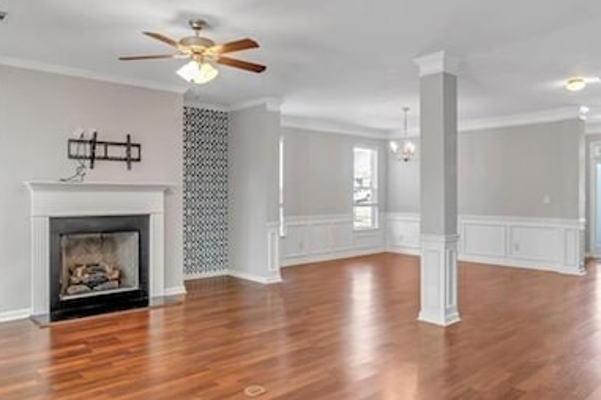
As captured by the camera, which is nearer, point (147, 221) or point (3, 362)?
point (3, 362)

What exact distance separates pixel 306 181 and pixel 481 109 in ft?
10.8

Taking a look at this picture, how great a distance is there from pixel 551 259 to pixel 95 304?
7114mm

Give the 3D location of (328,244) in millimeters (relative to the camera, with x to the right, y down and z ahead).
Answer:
(547, 889, 9471)

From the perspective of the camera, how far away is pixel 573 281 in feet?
23.7

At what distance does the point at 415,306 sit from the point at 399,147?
4.62 meters

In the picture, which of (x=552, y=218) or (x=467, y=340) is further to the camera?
(x=552, y=218)

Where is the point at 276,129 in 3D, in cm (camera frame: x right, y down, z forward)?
(-36, -105, 711)

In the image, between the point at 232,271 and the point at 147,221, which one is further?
the point at 232,271

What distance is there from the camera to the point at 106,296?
18.0 ft

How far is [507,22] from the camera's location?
154 inches

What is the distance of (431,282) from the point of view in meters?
4.90

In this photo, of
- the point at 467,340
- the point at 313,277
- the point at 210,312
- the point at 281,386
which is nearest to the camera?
the point at 281,386

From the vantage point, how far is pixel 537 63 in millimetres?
5175

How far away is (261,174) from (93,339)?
3.50 m

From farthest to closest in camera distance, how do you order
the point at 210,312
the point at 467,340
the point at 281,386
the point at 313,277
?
the point at 313,277 → the point at 210,312 → the point at 467,340 → the point at 281,386

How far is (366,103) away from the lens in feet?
24.4

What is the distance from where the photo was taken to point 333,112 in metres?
8.31

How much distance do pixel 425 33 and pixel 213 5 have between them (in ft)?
6.07

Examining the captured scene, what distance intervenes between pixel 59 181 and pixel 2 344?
181 centimetres

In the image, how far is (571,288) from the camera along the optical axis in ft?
21.8

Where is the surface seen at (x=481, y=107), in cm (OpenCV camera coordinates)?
(292, -149, 781)

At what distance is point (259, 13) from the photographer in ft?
12.1
